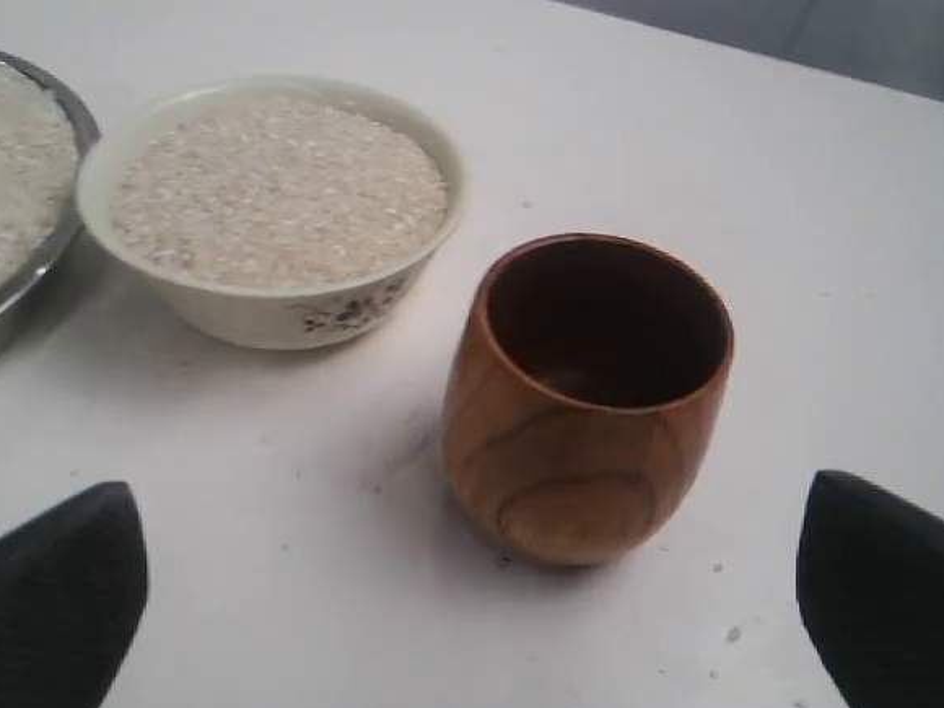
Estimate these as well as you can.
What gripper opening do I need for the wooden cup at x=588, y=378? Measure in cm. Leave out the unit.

6.7

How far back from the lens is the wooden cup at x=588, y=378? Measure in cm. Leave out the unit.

25.5

